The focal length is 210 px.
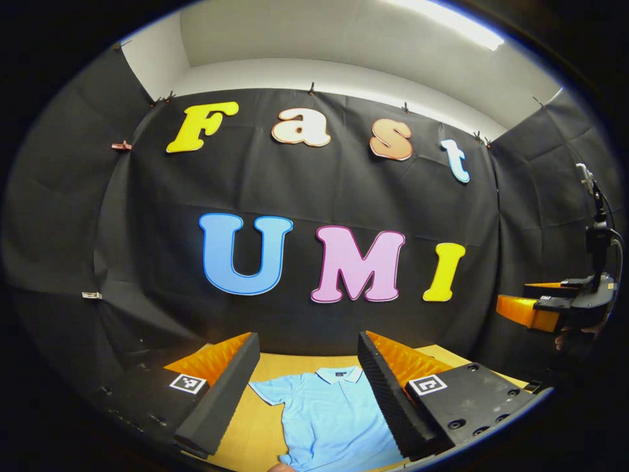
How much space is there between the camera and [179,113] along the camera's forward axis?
0.700m

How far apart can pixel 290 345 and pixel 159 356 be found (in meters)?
0.599

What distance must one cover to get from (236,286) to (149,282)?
1.314 feet

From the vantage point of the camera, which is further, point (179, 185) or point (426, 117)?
point (426, 117)

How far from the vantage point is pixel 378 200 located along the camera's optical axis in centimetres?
75.6

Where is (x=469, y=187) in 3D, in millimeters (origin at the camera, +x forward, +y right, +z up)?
(789, 751, 271)

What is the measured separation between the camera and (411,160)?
0.774 meters

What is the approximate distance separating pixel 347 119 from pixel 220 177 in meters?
0.592

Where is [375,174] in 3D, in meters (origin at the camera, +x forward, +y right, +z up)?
(0.761, 0.238, 0.275)

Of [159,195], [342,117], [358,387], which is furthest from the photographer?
[342,117]

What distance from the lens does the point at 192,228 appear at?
67.2cm

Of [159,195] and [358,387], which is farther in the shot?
[159,195]

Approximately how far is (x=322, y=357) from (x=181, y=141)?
1.209m

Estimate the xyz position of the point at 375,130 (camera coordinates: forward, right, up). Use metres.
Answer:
(0.772, 0.264, 0.515)

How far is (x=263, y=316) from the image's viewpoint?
2.369 feet

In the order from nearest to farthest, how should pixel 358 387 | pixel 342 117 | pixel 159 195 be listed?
pixel 358 387 < pixel 159 195 < pixel 342 117

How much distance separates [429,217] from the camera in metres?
0.767

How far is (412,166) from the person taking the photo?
0.773 metres

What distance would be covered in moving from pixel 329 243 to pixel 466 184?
74.7 centimetres

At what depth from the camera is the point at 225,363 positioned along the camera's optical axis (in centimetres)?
8.8

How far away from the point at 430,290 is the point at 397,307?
170 millimetres

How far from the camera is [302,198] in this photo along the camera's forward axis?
734mm

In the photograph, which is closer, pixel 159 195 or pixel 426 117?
pixel 159 195
